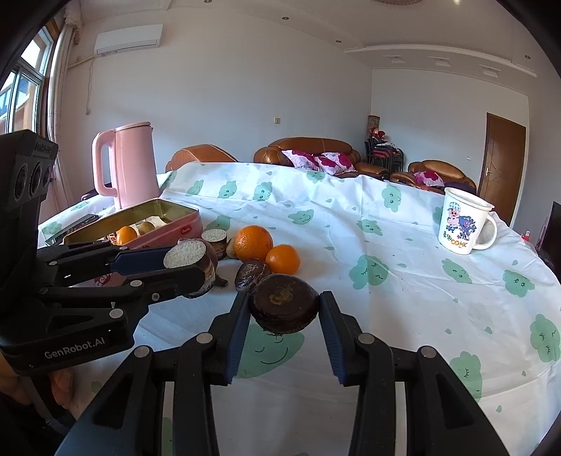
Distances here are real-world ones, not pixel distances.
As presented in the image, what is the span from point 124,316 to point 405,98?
493.8 centimetres

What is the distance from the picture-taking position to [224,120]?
7.590 feet

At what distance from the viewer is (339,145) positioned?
3.30m

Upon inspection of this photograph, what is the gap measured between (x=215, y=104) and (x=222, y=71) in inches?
19.30

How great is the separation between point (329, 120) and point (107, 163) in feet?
11.18

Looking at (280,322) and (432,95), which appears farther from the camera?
(432,95)

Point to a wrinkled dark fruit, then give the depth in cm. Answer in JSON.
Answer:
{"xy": [251, 274], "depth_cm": 19.4}

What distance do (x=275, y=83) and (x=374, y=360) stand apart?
131.26 inches

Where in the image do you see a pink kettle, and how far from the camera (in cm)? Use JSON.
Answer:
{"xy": [132, 165], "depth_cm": 40.9}

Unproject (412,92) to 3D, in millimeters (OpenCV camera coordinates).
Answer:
(2588, -2976, 2939)

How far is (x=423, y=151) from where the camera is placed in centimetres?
325.4

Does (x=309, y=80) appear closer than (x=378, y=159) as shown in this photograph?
Yes

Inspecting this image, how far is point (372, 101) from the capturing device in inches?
147.55

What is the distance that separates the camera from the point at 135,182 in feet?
1.41

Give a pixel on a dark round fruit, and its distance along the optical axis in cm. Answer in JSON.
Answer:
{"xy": [283, 303], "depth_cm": 10.6}

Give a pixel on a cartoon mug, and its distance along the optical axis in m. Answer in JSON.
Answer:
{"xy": [463, 221], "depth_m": 0.256}

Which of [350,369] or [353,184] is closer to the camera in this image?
[350,369]

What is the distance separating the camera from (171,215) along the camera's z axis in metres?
0.33

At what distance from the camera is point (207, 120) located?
7.153ft

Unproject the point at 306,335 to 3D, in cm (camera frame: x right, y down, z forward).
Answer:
(1.9, 7.6, 16.2)

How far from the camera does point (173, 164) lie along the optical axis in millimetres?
1611
